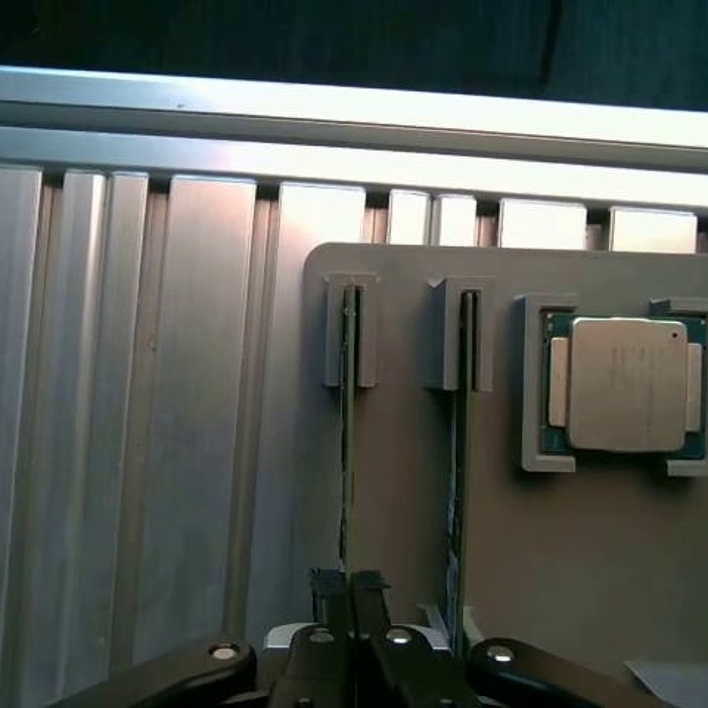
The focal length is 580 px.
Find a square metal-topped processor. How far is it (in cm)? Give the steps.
Location: (627, 382)
Endpoints: (626, 452), (630, 319)
Size in pixels = √((630 − 626)² + (452 − 319)²) = 133 px
Physical size ≈ 4.2 cm
Depth = focal length × physical size / size in pixels = 580 × 4.2 / 133 = 18.3 cm
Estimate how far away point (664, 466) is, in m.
0.188
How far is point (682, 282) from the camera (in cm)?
20.1
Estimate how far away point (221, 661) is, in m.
0.086
